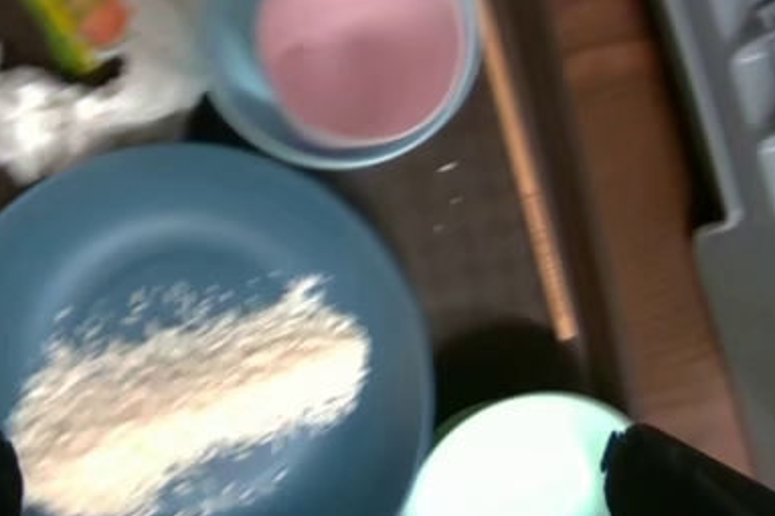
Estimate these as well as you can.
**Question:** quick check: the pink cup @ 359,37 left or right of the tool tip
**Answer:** right

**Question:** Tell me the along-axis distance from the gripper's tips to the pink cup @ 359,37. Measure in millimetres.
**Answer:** 171

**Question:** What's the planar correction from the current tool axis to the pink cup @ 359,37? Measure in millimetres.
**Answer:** 19 right; 31 up

